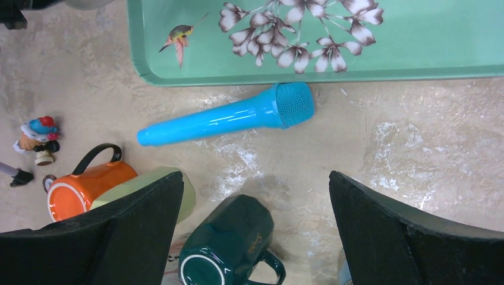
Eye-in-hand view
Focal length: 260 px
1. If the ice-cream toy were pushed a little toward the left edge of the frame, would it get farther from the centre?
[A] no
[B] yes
B
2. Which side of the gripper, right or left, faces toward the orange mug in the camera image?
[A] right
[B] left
B
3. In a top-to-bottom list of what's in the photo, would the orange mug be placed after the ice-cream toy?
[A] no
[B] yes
B
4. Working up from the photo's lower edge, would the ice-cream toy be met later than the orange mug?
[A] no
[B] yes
B
